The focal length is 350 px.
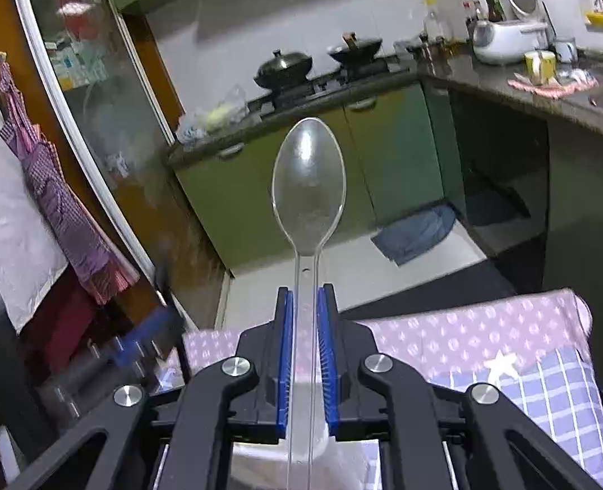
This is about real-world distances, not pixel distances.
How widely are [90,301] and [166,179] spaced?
699 millimetres

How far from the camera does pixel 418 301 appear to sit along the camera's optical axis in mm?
1411

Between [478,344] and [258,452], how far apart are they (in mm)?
294

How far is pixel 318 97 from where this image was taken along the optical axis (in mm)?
1504

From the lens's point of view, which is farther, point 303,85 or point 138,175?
point 303,85

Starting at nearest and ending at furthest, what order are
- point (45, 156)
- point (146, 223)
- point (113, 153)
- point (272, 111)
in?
point (45, 156), point (113, 153), point (146, 223), point (272, 111)

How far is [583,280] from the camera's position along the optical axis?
0.709 metres

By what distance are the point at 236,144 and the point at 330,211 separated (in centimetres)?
153.6

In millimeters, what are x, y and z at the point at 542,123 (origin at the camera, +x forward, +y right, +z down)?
(686, 619, -295)

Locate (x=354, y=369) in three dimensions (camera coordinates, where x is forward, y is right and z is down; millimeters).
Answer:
(83, 13, 32)

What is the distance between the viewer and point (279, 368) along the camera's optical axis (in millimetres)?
84

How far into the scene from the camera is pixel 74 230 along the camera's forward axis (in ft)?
3.483

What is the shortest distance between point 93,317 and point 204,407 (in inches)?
63.02

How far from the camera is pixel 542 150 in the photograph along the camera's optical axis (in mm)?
738

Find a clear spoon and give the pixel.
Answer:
[309,182]

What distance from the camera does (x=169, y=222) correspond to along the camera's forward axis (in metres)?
1.517

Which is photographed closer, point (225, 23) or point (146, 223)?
point (146, 223)

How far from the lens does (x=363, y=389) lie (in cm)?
7.8
